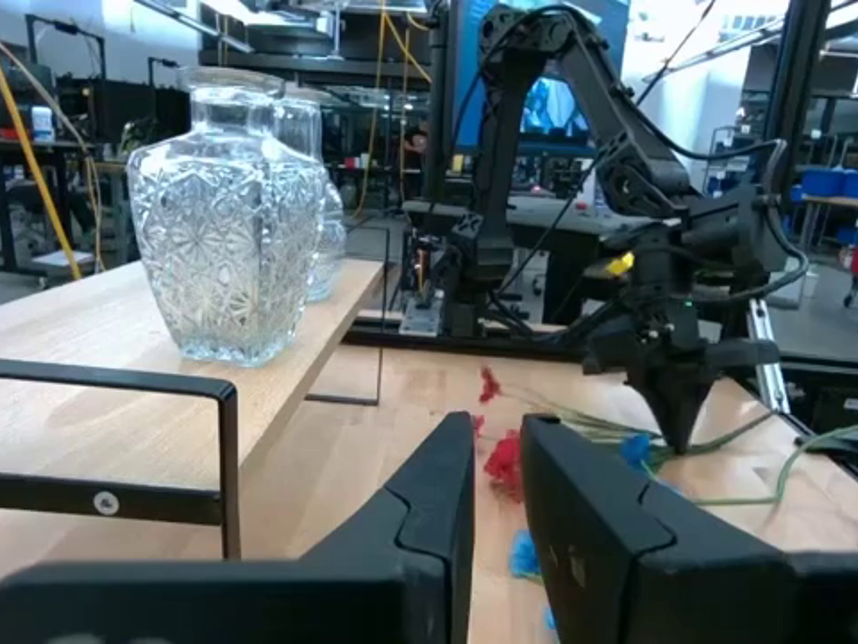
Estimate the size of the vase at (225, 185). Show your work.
Physical size ≈ 13.3 cm
Edge pixels: (201, 359), (242, 72)
Size in the image = sqrt((242 - 201)^2 + (359 - 72)^2) = 290 px
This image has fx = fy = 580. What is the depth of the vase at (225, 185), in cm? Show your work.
Depth = focal length * physical size / size in the image = 580 * 13.3 / 290 = 26.6 cm
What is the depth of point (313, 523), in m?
0.409
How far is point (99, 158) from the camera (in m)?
4.183
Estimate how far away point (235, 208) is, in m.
0.248
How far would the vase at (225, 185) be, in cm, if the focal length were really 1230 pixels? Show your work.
Depth = focal length * physical size / size in the image = 1230 * 13.3 / 290 = 56.4 cm
